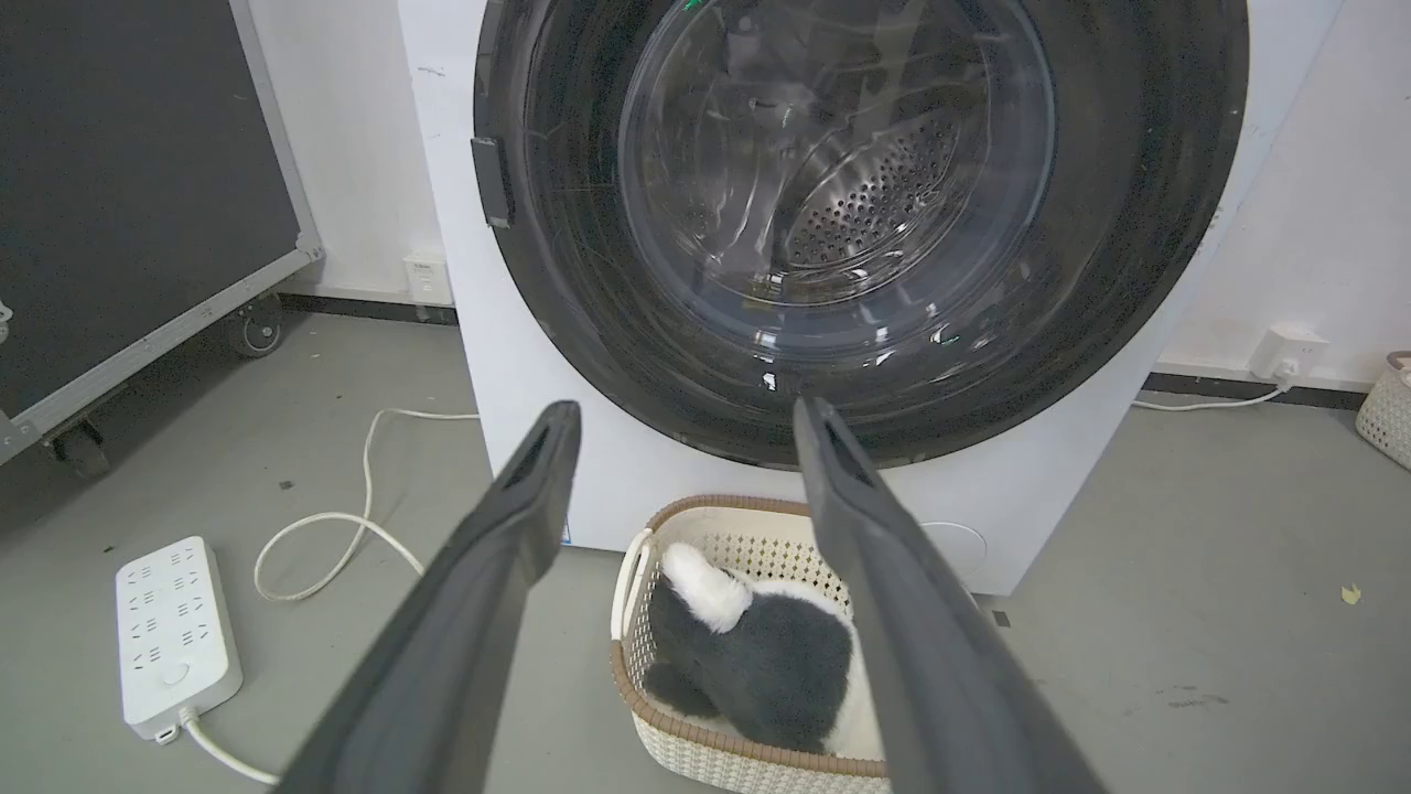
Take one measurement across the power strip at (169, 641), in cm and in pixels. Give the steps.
Actual size ≈ 11.1 cm
Endpoints: (119, 654), (229, 627)
Size in pixels = √((229 − 119)² + (654 − 627)²) = 113 px
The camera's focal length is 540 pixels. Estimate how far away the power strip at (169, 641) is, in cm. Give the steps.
Distance = focal length × actual size ÷ size in pixels = 540 × 11.1 ÷ 113 = 53.0 cm
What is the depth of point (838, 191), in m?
0.430
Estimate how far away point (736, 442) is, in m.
0.476
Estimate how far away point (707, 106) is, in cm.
40.1
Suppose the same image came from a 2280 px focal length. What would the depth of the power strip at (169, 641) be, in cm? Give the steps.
Distance = focal length × actual size ÷ size in pixels = 2280 × 11.1 ÷ 113 = 224.0 cm
